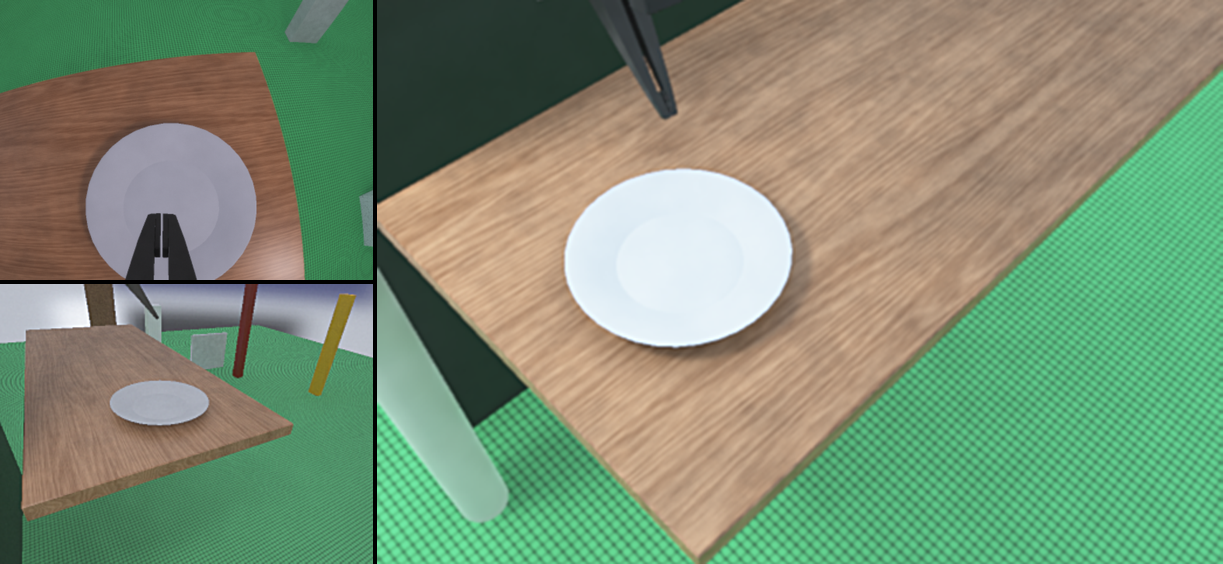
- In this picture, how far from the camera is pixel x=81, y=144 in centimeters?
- 30.2 cm.
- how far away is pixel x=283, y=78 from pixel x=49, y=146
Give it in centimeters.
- 144.5 cm.
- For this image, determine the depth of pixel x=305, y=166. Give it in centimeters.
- 121.8 cm.
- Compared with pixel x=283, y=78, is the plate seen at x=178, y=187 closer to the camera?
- Yes.
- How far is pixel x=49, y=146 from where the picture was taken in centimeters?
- 29.7 cm.
